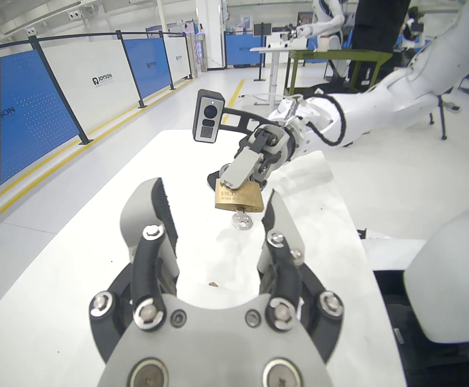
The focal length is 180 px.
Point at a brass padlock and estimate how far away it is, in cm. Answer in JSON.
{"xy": [239, 197], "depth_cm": 16.0}
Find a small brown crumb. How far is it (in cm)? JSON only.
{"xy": [213, 284], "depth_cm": 26.4}
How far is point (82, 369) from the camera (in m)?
0.190
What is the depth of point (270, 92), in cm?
228.8
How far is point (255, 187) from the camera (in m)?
0.173
